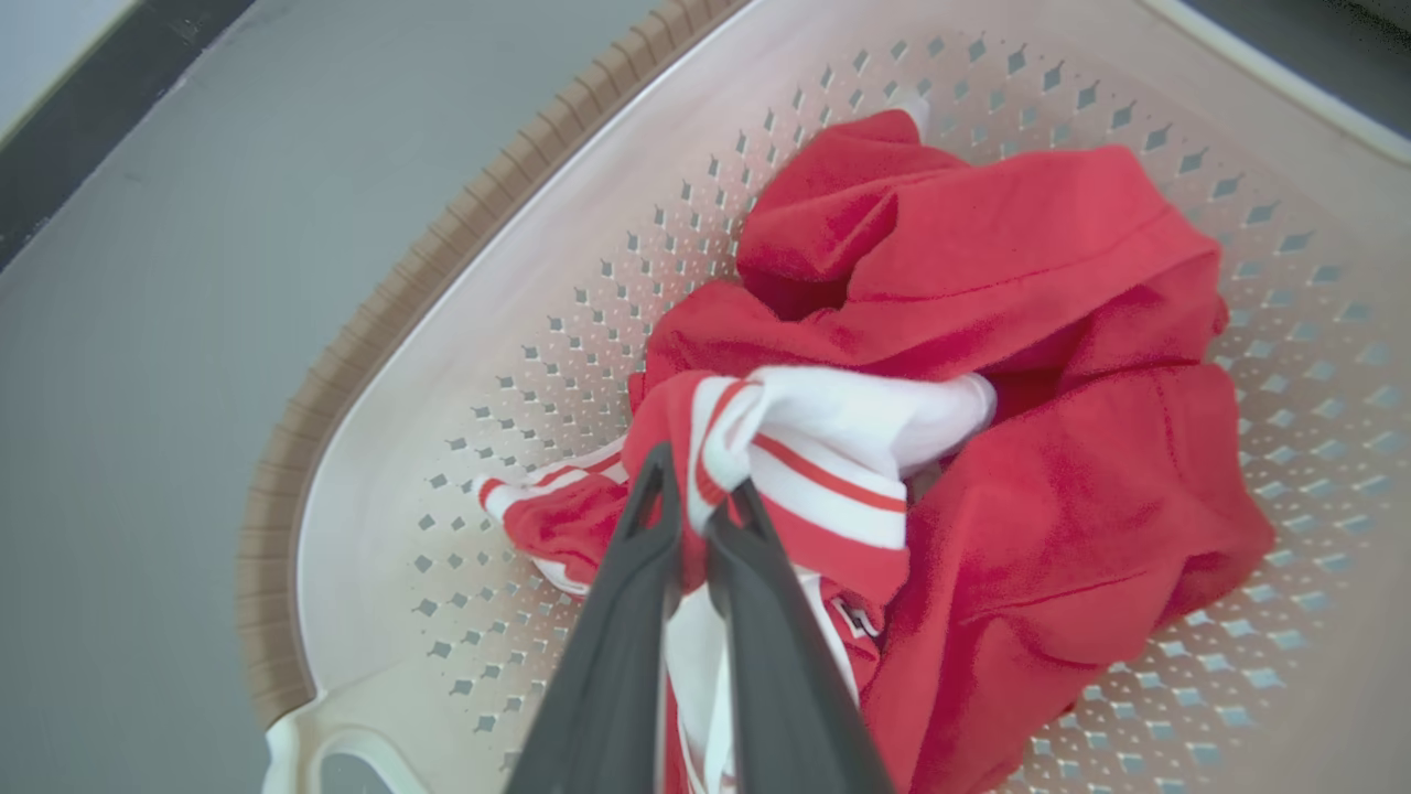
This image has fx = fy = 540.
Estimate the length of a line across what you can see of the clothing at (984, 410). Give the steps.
Actual size ≈ 20.2 cm
Endpoints: (805, 150), (1143, 642)
Size in the image = sqrt((1143 - 805)^2 + (642 - 150)^2) = 597 px
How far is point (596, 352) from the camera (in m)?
0.23
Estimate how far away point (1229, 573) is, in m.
0.15
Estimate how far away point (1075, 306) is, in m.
0.13
